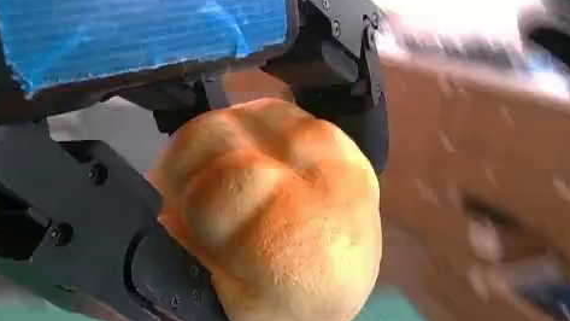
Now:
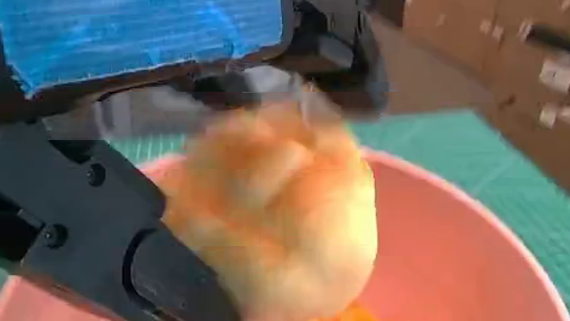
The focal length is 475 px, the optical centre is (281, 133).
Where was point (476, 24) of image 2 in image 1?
[411, 183]
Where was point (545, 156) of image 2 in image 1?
[473, 319]
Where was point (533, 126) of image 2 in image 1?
[462, 287]
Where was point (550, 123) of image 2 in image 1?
[476, 287]
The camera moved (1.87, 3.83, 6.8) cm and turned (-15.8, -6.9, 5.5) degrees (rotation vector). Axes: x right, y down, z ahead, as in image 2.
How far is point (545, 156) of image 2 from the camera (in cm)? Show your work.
In image 1: (473, 319)
Lens distortion: small
Without the rotation = (473, 319) rotated by (15.8, 6.9, -5.5) degrees = (540, 164)
Shift in y = 164 - 156 = 8 px, too small to triangulate
Estimated depth ≈ 153.1 cm
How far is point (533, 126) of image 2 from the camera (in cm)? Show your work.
In image 1: (462, 287)
Lens distortion: small
Without the rotation = (462, 287) rotated by (15.8, 6.9, -5.5) degrees = (529, 135)
Shift in y = 135 - 126 = 9 px, too small to triangulate
Estimated depth ≈ 166.2 cm
